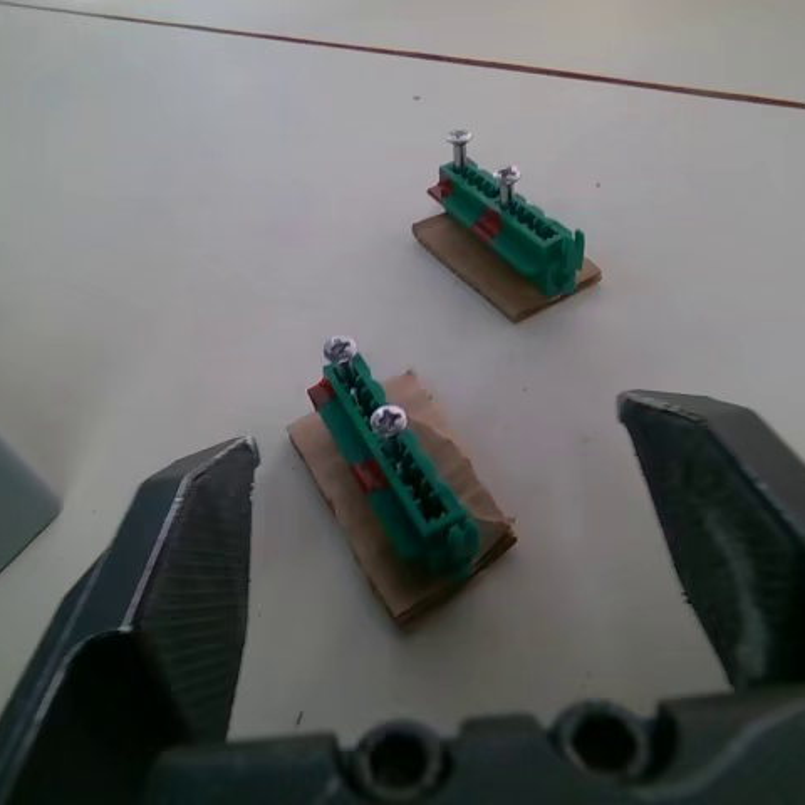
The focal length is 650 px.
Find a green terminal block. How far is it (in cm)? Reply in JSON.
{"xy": [431, 529], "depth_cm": 10.0}
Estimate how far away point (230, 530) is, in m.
0.089
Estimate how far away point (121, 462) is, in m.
0.145
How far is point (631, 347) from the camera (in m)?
0.146
